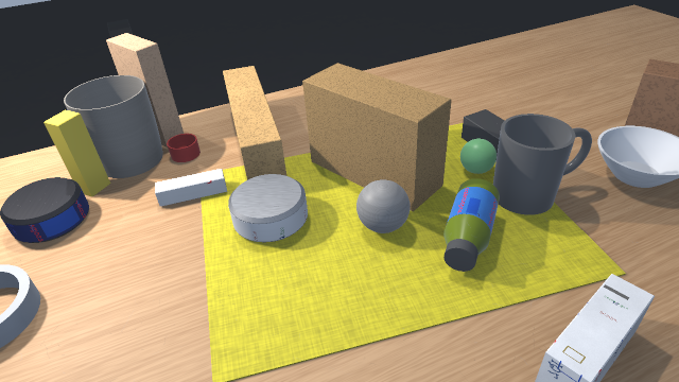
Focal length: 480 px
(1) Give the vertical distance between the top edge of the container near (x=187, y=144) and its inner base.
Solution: 18 mm
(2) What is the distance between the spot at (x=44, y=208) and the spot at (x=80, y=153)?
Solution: 78 mm
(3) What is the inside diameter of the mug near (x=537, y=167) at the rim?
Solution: 66 mm
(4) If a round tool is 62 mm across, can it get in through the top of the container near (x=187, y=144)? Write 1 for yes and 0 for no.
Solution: 0
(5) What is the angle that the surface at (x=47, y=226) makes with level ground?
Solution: 90°
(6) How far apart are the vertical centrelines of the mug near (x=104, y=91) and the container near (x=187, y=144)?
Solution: 75 mm
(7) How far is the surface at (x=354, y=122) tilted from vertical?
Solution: 0°
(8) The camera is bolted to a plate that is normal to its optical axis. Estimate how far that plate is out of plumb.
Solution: 38°
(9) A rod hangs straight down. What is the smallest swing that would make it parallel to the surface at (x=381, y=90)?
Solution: 90°
